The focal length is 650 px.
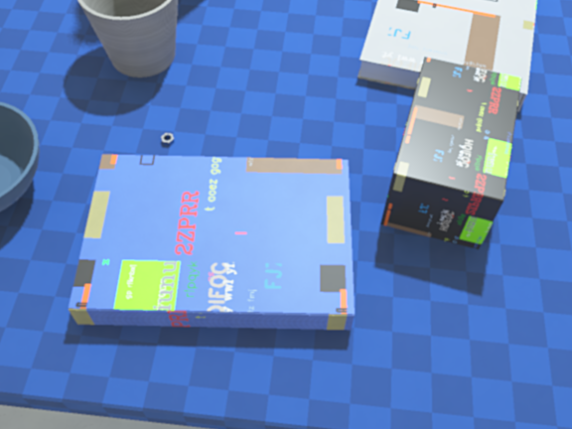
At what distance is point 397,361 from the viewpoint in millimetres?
458

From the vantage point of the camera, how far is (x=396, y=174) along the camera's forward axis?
462 millimetres

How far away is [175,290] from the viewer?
1.503ft

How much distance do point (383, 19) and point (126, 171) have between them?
287 mm

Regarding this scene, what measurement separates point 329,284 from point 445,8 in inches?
12.79

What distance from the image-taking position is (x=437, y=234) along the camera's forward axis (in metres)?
0.508

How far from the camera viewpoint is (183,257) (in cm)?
47.3

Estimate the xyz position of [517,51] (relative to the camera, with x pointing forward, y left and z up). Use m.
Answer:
(0.597, -0.214, 0.151)

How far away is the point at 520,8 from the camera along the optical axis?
629 millimetres

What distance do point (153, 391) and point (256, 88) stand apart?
0.954 feet

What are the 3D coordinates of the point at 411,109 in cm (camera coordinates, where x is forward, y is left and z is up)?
(49.5, -9.6, 8.0)

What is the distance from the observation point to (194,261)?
471mm

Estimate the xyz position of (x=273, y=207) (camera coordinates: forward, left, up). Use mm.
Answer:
(497, 10, 6)

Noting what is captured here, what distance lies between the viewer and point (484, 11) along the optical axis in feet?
2.054

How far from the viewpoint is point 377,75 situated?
0.602m

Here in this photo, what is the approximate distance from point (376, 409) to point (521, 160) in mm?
257

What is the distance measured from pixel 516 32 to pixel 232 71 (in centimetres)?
27.1

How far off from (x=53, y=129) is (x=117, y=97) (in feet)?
0.210
